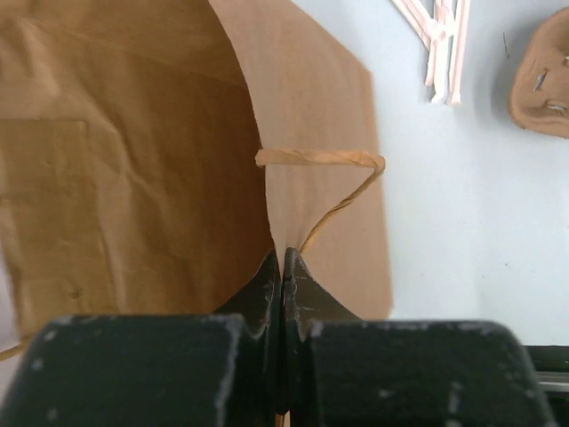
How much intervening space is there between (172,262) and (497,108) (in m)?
0.348

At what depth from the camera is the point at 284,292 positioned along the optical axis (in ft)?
0.324

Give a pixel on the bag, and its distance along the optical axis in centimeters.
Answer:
(133, 178), 29.1 centimeters

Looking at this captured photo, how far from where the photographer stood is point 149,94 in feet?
0.957

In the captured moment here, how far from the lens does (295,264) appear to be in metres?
0.122

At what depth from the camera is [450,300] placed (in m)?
0.391

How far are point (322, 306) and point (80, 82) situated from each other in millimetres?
284

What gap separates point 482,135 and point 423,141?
0.187 feet

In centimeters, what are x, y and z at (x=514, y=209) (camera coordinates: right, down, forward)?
(23.4, -0.7, 35.6)

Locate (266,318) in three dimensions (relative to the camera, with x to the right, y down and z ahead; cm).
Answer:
(-0.5, 2.3, 7.9)

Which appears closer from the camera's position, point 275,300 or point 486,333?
point 486,333

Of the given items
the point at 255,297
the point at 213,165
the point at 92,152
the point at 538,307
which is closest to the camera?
the point at 255,297

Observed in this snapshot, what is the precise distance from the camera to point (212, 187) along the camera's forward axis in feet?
1.041

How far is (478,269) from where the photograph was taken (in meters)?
0.376

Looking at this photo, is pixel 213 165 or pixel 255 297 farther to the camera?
pixel 213 165

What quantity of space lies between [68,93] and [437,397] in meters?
0.324

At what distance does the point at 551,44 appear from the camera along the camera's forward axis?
0.979ft

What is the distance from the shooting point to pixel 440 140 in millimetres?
370
